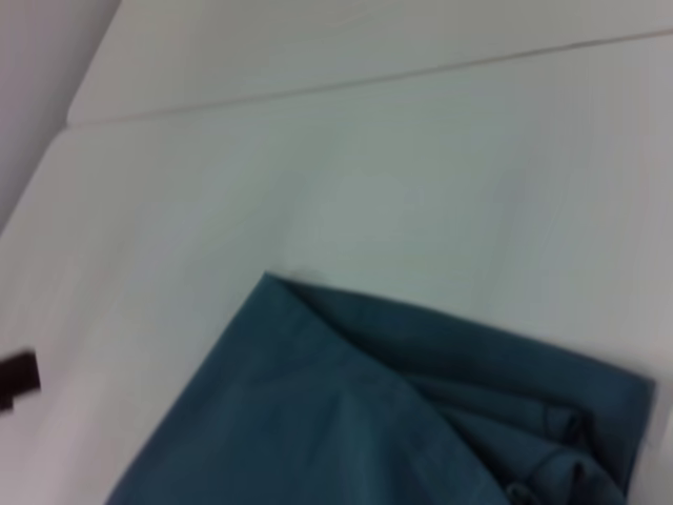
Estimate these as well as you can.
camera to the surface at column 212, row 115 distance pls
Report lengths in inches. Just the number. 20.8
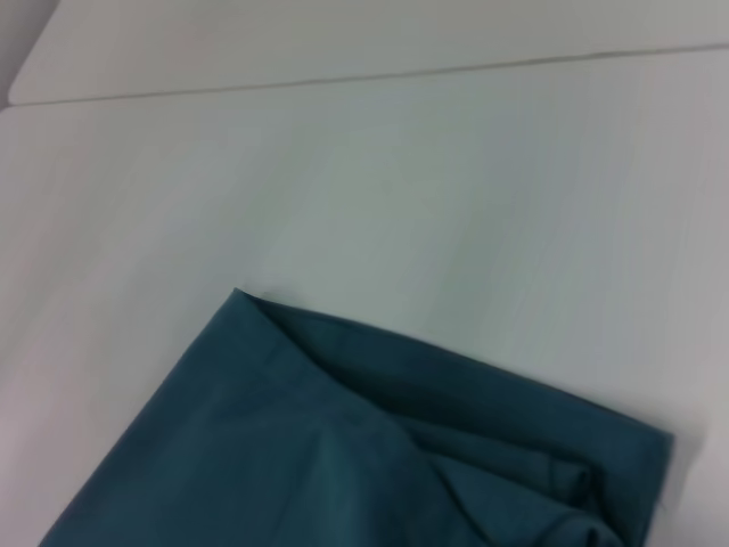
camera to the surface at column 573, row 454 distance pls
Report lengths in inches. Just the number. 9.7
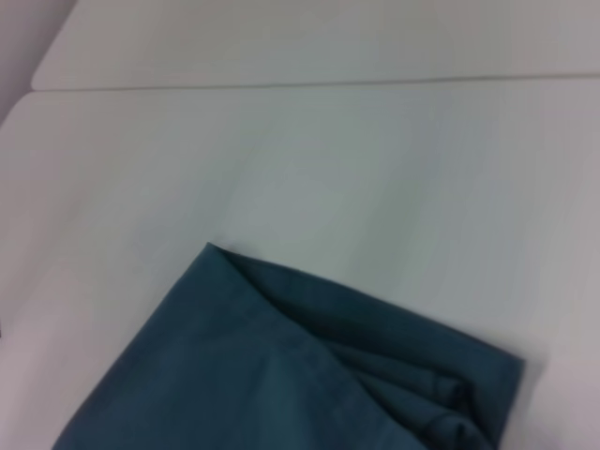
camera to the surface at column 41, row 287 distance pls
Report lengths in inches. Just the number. 19.5
